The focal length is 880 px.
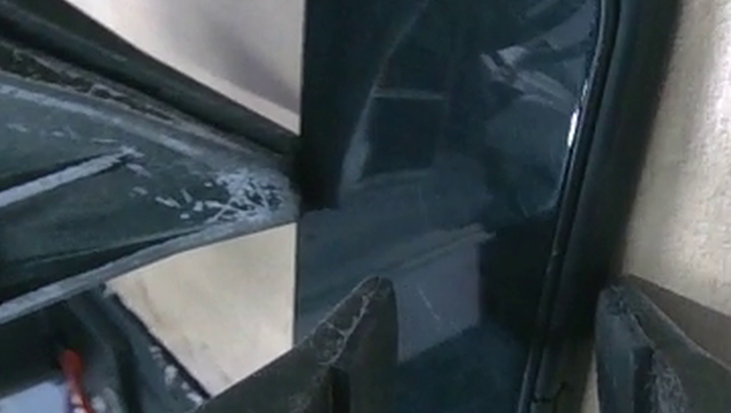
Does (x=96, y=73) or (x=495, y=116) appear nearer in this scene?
(x=495, y=116)

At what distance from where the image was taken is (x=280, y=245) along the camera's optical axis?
0.835ft

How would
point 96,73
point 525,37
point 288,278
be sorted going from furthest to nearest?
point 288,278
point 96,73
point 525,37

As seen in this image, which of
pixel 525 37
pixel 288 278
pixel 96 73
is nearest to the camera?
pixel 525 37

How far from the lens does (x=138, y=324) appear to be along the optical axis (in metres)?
0.402

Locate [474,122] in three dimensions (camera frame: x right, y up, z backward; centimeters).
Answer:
(1.8, 1.4, -14.2)

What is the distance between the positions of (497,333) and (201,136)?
69 mm

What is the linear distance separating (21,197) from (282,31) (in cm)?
7.0

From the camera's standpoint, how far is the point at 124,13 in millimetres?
299

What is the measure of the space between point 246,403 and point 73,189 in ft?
0.340

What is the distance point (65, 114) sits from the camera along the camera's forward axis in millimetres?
175

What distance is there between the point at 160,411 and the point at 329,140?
261 mm

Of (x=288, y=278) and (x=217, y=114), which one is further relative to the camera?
(x=288, y=278)

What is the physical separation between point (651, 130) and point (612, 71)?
1.6 cm

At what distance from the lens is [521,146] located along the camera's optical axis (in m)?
0.135

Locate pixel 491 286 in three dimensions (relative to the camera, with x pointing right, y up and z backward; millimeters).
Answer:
(22, -14, -150)

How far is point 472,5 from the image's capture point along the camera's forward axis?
135 millimetres

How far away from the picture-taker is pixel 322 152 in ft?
0.604

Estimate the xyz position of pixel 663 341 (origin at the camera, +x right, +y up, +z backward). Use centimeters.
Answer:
(3.7, -1.7, -10.5)

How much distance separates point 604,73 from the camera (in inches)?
4.68

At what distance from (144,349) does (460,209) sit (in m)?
0.278

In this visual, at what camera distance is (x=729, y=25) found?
11.2 centimetres

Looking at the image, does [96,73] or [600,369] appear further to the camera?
[96,73]
